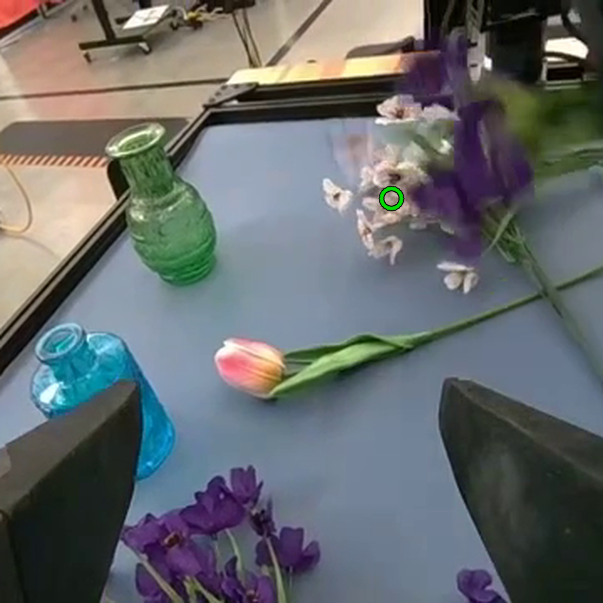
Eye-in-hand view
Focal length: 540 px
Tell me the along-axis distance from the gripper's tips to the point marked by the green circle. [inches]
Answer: 13.4 inches
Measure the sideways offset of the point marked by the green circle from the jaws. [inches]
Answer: right: 4.2 inches
